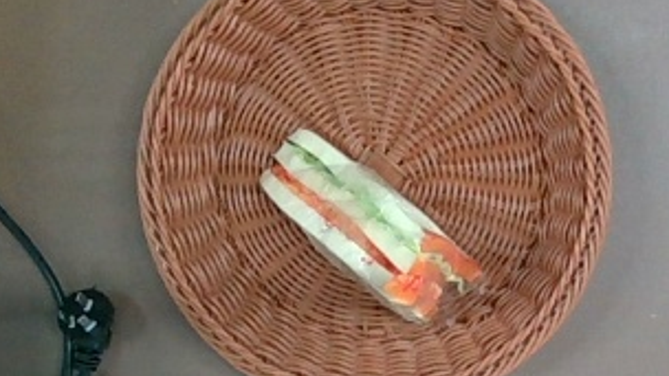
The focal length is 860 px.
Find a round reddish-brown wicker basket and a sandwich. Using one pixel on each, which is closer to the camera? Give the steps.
Round reddish-brown wicker basket: pixel (469, 51), depth: about 55.4 cm
Sandwich: pixel (375, 225), depth: about 47.9 cm
Compare the depths: 47.9 < 55.4
Answer: sandwich
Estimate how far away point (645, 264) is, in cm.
58.3
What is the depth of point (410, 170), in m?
0.563
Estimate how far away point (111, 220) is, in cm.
58.8
